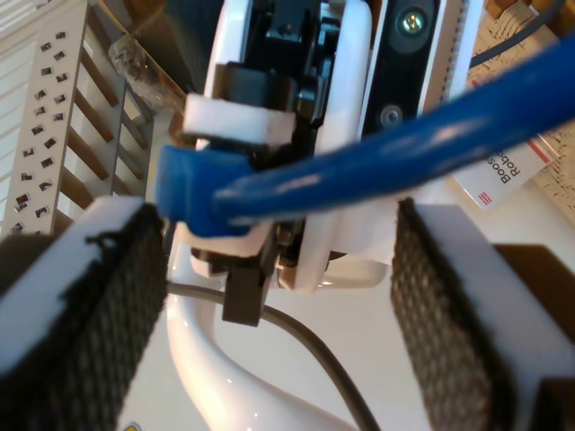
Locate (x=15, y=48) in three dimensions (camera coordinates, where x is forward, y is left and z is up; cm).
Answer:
(359.3, 181.6, 107.5)

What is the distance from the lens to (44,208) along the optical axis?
3079 millimetres

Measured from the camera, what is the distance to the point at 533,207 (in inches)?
63.94

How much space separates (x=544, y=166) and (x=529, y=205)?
0.161m

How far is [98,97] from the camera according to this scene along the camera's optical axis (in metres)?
3.754

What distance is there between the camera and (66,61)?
3402 millimetres

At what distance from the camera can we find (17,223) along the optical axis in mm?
3051

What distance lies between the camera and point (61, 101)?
10.836 ft

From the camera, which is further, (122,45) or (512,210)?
(122,45)

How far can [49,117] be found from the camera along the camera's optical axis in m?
3.243

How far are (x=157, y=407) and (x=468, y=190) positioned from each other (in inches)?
44.09

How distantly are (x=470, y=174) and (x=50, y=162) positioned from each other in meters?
2.511

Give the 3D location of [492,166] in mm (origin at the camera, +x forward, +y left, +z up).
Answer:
(1508, -544, 129)

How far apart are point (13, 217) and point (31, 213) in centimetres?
9.8

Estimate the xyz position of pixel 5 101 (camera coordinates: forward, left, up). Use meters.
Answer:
(3.491, 1.825, 0.713)

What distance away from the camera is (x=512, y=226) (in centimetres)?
160.2

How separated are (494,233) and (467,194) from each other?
0.591ft

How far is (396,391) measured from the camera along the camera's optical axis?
61.98 inches

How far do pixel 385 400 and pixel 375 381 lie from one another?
0.058m
